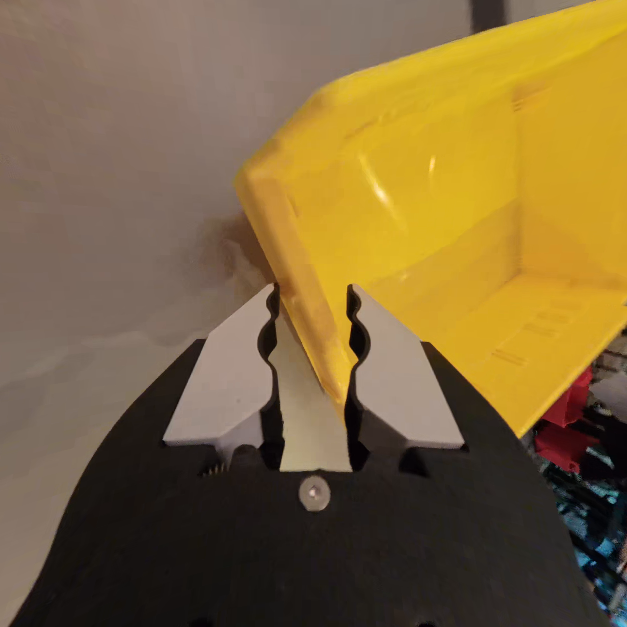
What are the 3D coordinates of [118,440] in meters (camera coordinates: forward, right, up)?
(0.062, -0.046, -0.030)

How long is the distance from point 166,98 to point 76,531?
0.17m

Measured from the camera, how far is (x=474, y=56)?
0.09 m

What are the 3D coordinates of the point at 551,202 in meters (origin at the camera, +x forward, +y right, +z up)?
(0.254, 0.230, 0.107)

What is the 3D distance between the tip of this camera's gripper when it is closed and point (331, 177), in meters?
0.08

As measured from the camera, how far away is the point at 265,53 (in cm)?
14.6

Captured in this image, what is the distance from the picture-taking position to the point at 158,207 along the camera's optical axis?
141 mm

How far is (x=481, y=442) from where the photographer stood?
0.06m

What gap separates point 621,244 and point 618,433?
9.594ft

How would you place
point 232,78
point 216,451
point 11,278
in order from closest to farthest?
1. point 216,451
2. point 11,278
3. point 232,78

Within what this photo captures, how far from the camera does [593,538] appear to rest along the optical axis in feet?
8.48

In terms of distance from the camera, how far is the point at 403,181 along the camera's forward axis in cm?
20.5

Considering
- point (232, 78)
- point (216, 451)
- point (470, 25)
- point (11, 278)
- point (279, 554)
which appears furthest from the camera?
point (470, 25)

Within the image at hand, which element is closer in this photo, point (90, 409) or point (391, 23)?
point (90, 409)

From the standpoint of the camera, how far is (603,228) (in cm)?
23.1

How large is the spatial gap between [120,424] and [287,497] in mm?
47

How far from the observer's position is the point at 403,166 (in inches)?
7.94

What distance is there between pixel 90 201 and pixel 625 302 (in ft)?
1.29

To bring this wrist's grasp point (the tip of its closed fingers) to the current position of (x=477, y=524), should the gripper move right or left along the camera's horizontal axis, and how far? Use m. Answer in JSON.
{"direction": "right", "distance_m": 0.028}

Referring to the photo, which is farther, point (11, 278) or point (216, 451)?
point (11, 278)

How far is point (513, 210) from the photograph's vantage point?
27.7cm

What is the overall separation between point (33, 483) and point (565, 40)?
361 millimetres

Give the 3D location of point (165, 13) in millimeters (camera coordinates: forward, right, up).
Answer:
(124, -70, 141)

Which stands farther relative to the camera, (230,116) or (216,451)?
(230,116)

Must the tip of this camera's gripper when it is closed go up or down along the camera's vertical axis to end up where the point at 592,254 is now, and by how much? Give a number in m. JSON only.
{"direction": "up", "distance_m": 0.040}

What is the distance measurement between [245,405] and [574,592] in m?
0.07

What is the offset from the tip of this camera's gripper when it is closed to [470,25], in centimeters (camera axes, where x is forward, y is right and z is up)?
(4.9, 12.0, 20.6)
